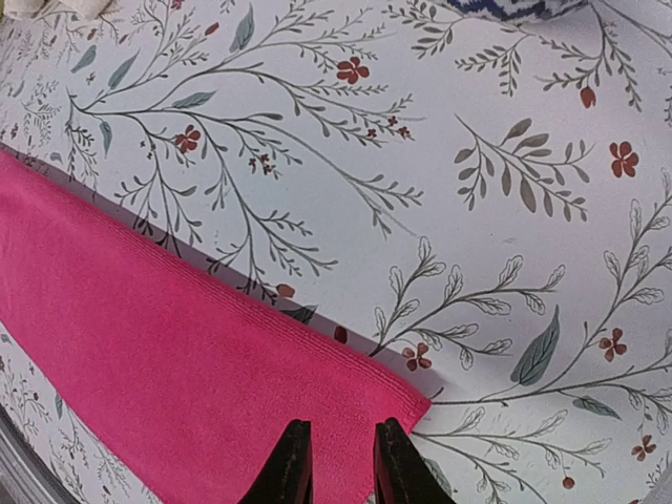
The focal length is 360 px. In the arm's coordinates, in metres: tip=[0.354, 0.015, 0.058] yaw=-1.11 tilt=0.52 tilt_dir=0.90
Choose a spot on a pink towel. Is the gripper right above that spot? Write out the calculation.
Pink towel: pixel (183, 372)
Spot straight below the gripper: (370, 379)
Gap right in the image ≈ -0.097 m
Gap up in the image ≈ -0.007 m
Image right, in the arm's axes = (cos(yaw), sin(yaw)) = (cos(-1.11), sin(-1.11)) = (0.445, -0.896)
Image up, in the arm's axes = (-sin(yaw), cos(yaw)) = (0.896, 0.445)
Move = gap right * image right + gap up * image up = -0.097 * (0.445, -0.896) + (-0.007) * (0.896, 0.445) = (-0.049, 0.084) m
Goal = tip + move = (0.354, 0.015) + (-0.049, 0.084) = (0.305, 0.099) m
Length of the move = sqrt((-0.049)^2 + 0.084^2) = 0.097 m
Lined up (within 0.02 m)? 0.097 >= 0.02, so no
